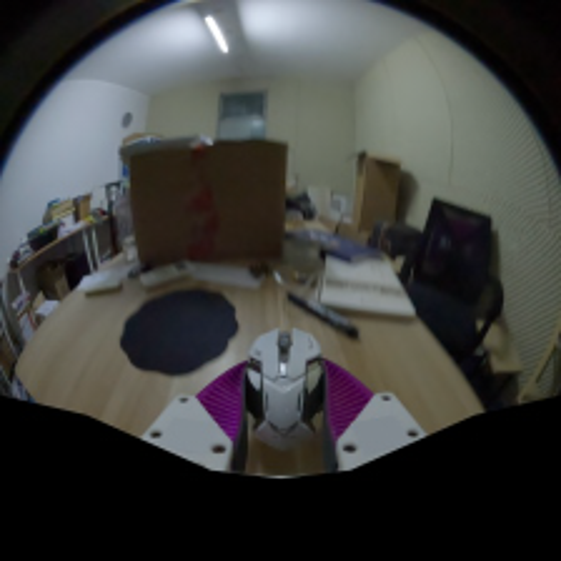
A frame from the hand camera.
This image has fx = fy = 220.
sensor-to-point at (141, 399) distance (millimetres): 182
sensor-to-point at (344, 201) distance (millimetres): 3103
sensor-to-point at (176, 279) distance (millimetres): 461
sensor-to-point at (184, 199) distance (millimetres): 476
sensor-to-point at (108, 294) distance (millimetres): 387
